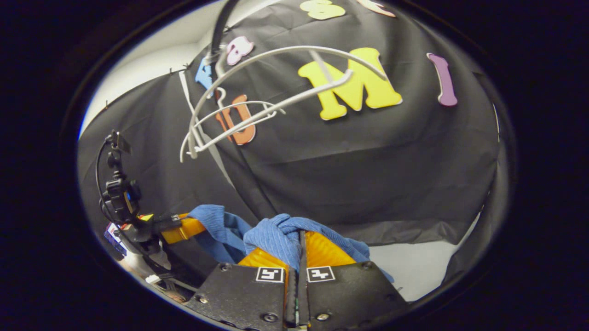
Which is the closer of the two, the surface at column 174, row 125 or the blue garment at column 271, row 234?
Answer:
the blue garment at column 271, row 234
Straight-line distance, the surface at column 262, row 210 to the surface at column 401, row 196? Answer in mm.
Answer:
943 mm
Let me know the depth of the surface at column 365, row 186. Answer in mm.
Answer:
649 mm
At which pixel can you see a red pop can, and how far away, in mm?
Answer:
not in the image
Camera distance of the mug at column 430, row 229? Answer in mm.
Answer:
not in the image
